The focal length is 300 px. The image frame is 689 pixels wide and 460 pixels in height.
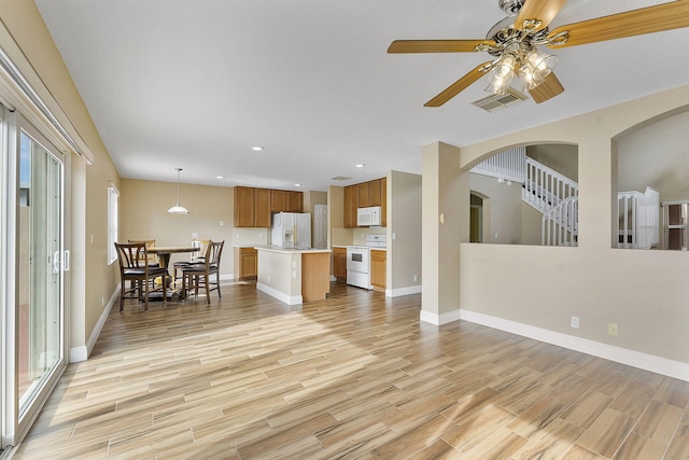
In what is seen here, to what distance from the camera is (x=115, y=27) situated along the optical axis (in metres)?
1.68

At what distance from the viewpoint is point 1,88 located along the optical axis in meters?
1.42

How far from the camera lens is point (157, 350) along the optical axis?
117 inches

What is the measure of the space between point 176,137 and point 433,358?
381cm

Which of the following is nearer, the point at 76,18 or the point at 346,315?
the point at 76,18

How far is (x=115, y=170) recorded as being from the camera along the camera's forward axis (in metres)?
5.35

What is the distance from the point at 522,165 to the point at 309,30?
21.4 feet

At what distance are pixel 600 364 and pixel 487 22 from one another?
298cm

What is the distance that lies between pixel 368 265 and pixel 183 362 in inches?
155

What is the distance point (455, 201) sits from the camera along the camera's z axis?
13.2ft

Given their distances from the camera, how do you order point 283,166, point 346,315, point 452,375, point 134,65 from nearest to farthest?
point 134,65 → point 452,375 → point 346,315 → point 283,166

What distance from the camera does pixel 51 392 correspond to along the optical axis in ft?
7.10

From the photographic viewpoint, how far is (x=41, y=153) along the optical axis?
2.15 meters

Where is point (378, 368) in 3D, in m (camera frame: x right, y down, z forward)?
(0.29, 1.20, 2.57)

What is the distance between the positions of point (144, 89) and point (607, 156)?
414 cm

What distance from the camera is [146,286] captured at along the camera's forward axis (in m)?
4.37

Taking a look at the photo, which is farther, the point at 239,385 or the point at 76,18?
the point at 239,385

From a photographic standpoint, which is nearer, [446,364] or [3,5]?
[3,5]

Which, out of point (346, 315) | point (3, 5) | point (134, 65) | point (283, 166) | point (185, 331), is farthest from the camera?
point (283, 166)

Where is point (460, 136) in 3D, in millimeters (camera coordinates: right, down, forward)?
(1400, -1133, 3592)

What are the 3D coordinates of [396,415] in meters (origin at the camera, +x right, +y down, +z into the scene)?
(0.34, 1.20, 1.93)

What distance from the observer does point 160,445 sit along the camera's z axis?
1654mm

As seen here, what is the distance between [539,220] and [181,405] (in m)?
7.43
